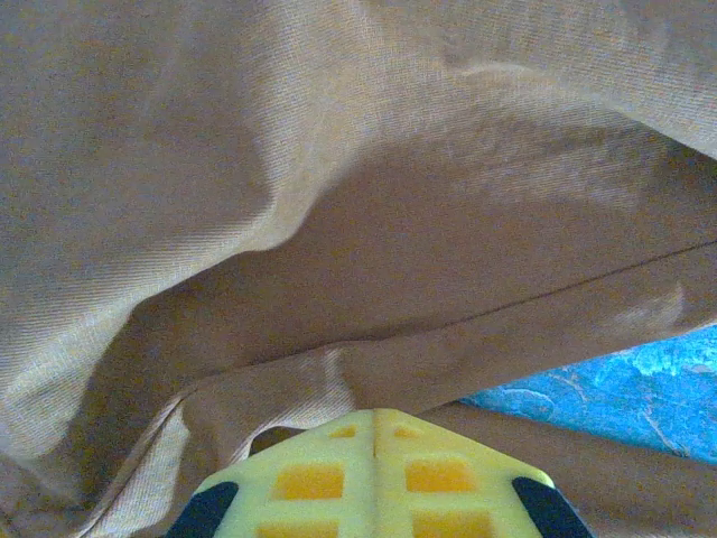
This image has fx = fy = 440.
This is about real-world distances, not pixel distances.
The segment joining point column 679, row 473 and point column 612, row 515 has a length of 24 millimeters.
The camera is separated from point column 635, row 419 by 133 millimeters.
From the look of it, point column 570, row 314 is 126 millimeters from the camera.
Point column 679, row 473 sits 130 millimeters from the camera.
The distance from point column 635, row 419 to point column 467, row 501 is 104 millimeters.
